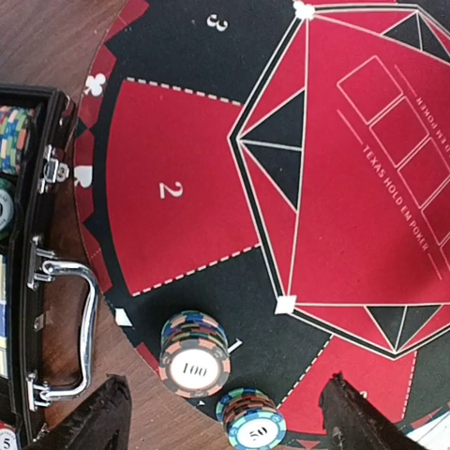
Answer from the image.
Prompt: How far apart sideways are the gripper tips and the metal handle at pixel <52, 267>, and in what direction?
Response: Left: 102 millimetres.

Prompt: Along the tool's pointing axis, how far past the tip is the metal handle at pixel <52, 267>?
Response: Roughly 77 millimetres.

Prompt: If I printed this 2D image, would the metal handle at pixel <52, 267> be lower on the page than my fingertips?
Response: No.

